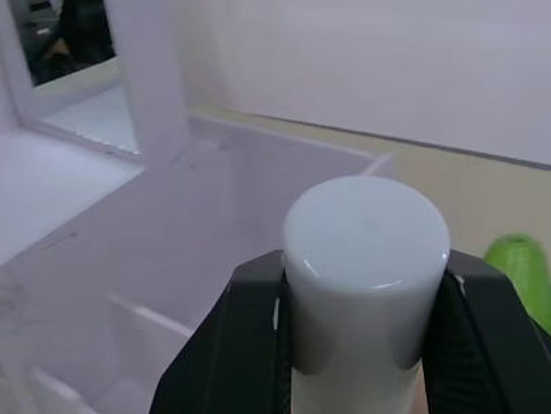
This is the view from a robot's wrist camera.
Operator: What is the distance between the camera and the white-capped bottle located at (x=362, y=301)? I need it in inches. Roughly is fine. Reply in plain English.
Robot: 3 inches.
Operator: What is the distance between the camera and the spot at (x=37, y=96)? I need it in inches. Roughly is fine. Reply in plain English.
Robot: 16 inches.
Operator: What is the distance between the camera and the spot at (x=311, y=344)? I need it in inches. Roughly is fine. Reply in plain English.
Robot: 3 inches.
